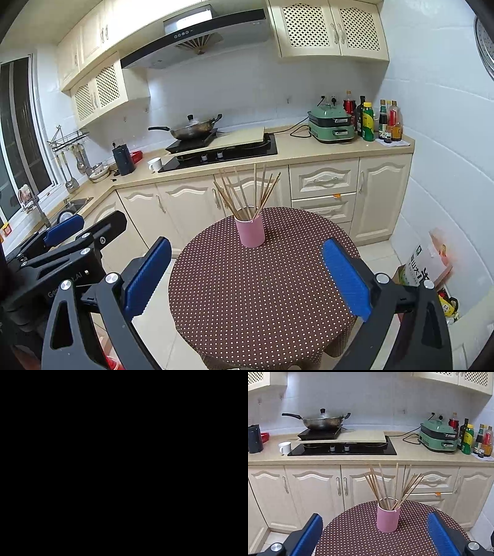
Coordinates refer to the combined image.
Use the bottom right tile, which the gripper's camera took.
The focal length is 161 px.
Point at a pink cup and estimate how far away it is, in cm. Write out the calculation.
Position in the image: (387, 519)
Opposite edges: (376, 517), (398, 520)
Size in pixels = sqrt((398 - 376)^2 + (520 - 517)^2) = 22 px
Actual size: about 7.9 cm
Distance = focal length * actual size / size in pixels = 161 * 7.9 / 22 = 57.8 cm
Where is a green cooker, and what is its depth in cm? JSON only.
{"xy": [439, 437], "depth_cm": 106.7}
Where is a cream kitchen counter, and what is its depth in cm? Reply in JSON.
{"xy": [415, 458], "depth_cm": 100.4}
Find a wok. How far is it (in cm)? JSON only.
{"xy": [322, 420], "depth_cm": 103.6}
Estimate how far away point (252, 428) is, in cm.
98.4
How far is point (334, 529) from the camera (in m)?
0.570
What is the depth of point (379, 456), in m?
1.005
